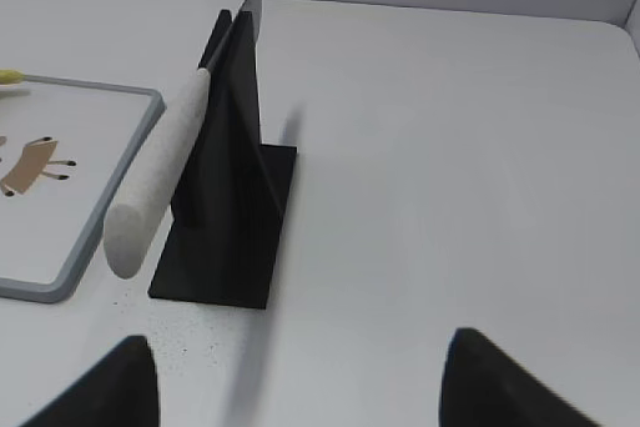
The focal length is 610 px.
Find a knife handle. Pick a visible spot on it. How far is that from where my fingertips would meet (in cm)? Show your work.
Where the fingertips would meet: pixel (303, 382), depth ≈ 12.1 cm
Knife handle: pixel (139, 205), depth ≈ 25.6 cm
Ahead = object depth − fingertip depth = 25.6 − 12.1 = 13.5 cm
Right of the fingertips ≈ -7.0 cm
Down from the fingertips ≈ -4.6 cm
Straight-line distance = √(ahead² + right² + down²) = √(13.5² + (-7.0)² + (-4.6)²) = 15.9 cm
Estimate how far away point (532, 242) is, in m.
0.443
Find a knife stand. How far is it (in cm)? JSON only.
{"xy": [230, 196], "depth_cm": 39.7}
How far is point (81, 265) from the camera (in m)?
0.422
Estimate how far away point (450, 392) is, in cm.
11.5
